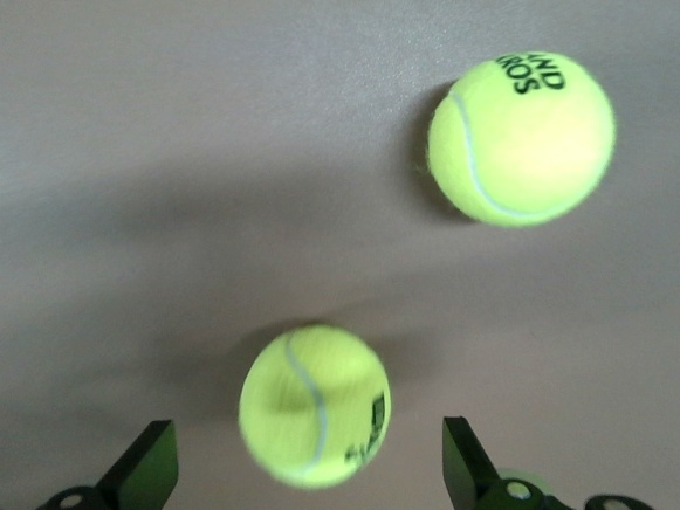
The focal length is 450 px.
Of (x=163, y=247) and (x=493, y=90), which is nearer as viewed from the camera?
(x=493, y=90)

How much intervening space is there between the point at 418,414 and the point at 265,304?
10.3 cm

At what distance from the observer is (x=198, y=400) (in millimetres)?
233

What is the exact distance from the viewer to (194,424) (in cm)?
23.6

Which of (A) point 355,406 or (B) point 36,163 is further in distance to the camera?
(B) point 36,163

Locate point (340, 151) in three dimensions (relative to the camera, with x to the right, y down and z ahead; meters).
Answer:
(0.000, -0.047, 0.207)

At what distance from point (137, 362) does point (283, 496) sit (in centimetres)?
11.1

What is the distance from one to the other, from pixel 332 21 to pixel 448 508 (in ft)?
0.869

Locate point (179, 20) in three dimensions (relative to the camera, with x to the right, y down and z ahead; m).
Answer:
(-0.067, -0.098, 0.190)

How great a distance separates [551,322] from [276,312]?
14.2 cm

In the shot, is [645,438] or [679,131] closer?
[679,131]

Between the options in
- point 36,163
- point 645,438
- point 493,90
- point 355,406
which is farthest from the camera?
point 645,438

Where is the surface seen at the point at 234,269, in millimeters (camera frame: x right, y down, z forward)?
(-51, 7, 217)

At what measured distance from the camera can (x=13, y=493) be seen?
240mm

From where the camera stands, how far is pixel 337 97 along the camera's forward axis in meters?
0.201

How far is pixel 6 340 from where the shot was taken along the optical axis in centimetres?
21.9

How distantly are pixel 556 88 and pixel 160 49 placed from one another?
0.512 feet

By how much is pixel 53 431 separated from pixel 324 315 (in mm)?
155

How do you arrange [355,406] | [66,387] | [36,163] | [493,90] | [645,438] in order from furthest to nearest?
[645,438] → [66,387] → [36,163] → [355,406] → [493,90]

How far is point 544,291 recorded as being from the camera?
9.05 inches

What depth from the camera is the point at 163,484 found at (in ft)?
0.446

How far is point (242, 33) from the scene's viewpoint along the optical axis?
7.57 inches

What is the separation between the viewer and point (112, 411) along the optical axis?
0.232m
